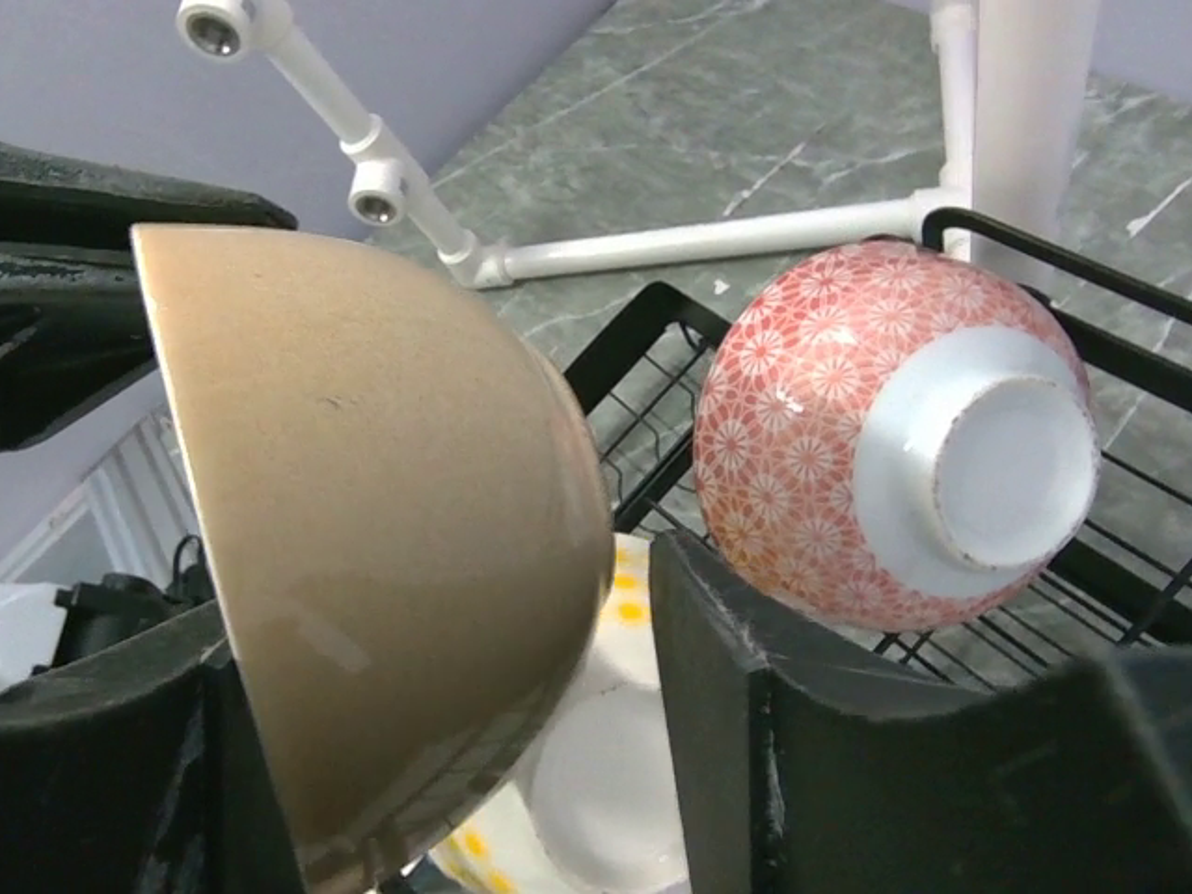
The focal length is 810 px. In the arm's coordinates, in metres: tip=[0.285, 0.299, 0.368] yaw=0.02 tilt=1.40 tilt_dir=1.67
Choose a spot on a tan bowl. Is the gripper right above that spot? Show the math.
Tan bowl: pixel (386, 541)
Where the gripper would land: (508, 544)
Error right in the image ≈ 0.009 m, ignoring height (the point only appears left of the landing spot because of the viewpoint)
Error up in the image ≈ -0.020 m
Image right, in the arm's axes = (cos(yaw), sin(yaw)) = (cos(0.02), sin(0.02)) = (1.000, 0.020)
Image up, in the arm's axes = (-sin(yaw), cos(yaw)) = (-0.020, 1.000)
Move = error right × image right + error up × image up = 0.009 × (1.000, 0.020) + (-0.020) × (-0.020, 1.000) = (0.009, -0.020) m
Goal = tip + move = (0.285, 0.299) + (0.009, -0.020) = (0.294, 0.279) m
Length of the move = √(0.009² + (-0.020)²) = 0.022 m
Lined up (within 0.02 m)? 0.022 ≥ 0.02, so no
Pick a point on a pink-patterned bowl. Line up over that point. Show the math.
Pink-patterned bowl: pixel (835, 393)
Where the gripper would land: (508, 544)
Error right in the image ≈ 0.060 m
Error up in the image ≈ 0.050 m
Image right, in the arm's axes = (cos(yaw), sin(yaw)) = (cos(0.02), sin(0.02)) = (1.000, 0.020)
Image up, in the arm's axes = (-sin(yaw), cos(yaw)) = (-0.020, 1.000)
Move = error right × image right + error up × image up = 0.060 × (1.000, 0.020) + 0.050 × (-0.020, 1.000) = (0.059, 0.051) m
Goal = tip + move = (0.285, 0.299) + (0.059, 0.051) = (0.344, 0.350) m
Length of the move = √(0.059² + 0.051²) = 0.078 m
Lined up before moving (within 0.02 m)? 0.078 ≥ 0.02, so no
